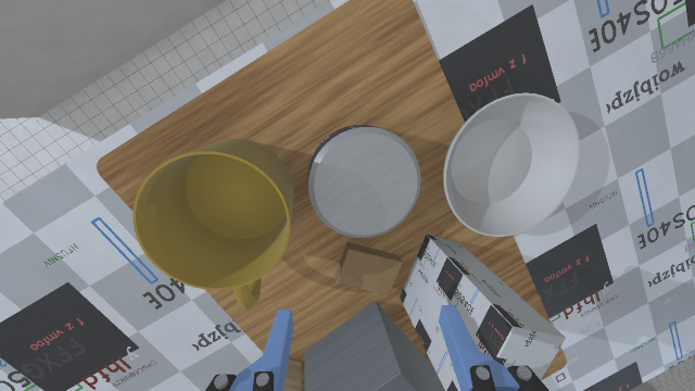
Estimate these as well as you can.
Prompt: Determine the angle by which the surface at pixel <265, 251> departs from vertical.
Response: approximately 1 degree

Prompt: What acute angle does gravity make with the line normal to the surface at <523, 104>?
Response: approximately 58 degrees

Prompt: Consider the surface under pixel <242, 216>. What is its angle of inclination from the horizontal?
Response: approximately 0 degrees

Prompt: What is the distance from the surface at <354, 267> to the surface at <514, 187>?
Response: approximately 16 centimetres

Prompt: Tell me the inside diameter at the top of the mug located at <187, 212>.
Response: approximately 8 centimetres

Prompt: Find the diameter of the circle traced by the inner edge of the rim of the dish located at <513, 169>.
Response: approximately 11 centimetres

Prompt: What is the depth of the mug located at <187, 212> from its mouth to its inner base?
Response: approximately 7 centimetres

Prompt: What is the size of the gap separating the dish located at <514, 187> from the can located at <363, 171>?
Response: approximately 2 centimetres

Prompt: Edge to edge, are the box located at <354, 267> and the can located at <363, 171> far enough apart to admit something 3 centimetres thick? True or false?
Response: false

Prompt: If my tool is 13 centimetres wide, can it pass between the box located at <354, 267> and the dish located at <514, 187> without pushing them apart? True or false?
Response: false

